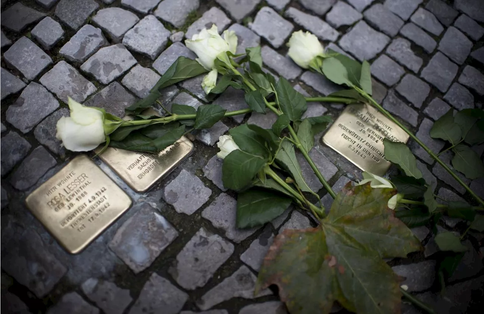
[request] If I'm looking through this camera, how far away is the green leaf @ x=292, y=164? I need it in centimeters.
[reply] 59.3
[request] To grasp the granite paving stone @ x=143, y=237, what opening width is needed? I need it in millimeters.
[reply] 65
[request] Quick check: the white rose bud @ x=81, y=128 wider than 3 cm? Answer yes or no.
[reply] Yes
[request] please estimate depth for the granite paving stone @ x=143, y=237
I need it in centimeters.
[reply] 57.0
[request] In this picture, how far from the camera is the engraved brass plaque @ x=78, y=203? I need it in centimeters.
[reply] 56.6
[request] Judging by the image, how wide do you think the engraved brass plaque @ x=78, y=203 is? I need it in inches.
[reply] 3.7
